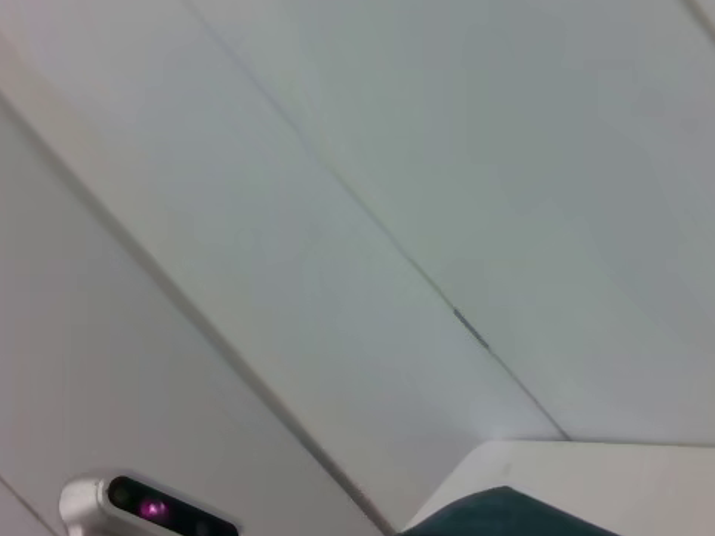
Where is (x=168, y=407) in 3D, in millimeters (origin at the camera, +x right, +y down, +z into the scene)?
(-277, 205, 1346)

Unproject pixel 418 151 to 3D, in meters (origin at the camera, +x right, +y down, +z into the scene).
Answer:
(0.041, -0.079, 0.607)

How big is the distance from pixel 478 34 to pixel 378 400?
601 mm

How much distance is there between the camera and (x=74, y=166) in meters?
1.21

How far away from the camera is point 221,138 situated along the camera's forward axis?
32.04 inches

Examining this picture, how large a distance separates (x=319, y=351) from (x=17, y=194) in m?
0.53

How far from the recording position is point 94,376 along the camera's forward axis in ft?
4.32

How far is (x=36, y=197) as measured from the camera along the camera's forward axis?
1.28 metres

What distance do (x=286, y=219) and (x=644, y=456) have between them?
1.240ft

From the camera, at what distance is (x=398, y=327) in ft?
2.73

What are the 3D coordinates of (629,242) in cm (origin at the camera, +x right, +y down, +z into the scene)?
(15.9, -1.5, 51.6)

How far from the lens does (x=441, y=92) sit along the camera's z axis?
542 millimetres

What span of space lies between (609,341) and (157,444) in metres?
0.90

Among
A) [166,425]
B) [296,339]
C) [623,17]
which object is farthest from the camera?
[166,425]

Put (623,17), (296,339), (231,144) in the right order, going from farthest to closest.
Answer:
1. (296,339)
2. (231,144)
3. (623,17)

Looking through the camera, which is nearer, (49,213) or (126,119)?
(126,119)

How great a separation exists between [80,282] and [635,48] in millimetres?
1039

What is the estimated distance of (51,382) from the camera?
1.30 m

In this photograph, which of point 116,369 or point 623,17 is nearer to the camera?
point 623,17

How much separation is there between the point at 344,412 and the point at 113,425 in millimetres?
391

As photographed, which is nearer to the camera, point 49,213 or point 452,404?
point 452,404

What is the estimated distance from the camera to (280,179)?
789 millimetres

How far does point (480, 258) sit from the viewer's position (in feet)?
2.12
